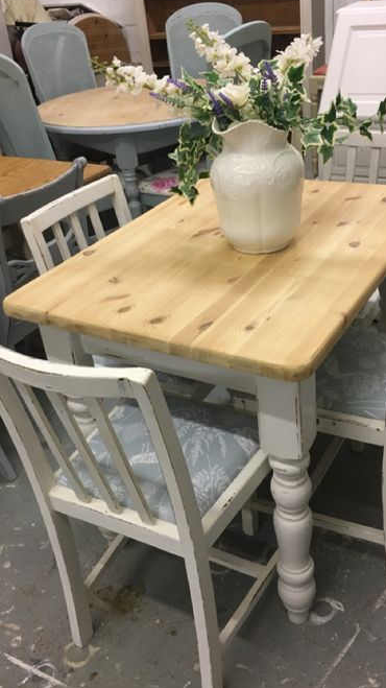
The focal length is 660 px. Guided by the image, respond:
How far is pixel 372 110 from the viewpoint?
2.15 meters

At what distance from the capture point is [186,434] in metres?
1.32

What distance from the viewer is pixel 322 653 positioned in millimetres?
1375

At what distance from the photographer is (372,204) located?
1568 millimetres

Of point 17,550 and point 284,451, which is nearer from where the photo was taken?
point 284,451

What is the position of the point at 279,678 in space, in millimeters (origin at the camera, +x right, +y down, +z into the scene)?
(175, 680, 1339)

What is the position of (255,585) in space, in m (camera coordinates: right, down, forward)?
(0.13, 0.51, 1.40)

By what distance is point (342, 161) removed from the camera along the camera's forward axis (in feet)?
7.22

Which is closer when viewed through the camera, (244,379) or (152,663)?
(244,379)

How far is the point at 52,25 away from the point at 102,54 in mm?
1005

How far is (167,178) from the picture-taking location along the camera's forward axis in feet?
9.34

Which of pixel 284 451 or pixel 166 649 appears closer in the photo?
pixel 284 451

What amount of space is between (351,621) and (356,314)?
2.30ft

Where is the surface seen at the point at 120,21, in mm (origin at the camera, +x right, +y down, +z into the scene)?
(-482, -2149, 4457)

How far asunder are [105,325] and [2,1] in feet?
11.6

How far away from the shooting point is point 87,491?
4.03 ft

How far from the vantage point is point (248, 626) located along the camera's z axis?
1456 millimetres

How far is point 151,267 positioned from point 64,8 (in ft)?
11.8

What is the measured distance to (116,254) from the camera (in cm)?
149

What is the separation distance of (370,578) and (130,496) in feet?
2.36

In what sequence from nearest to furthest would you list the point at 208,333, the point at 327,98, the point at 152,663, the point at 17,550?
the point at 208,333
the point at 152,663
the point at 17,550
the point at 327,98

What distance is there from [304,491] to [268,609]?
41cm

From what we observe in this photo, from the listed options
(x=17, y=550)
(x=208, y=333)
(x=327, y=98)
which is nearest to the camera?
(x=208, y=333)
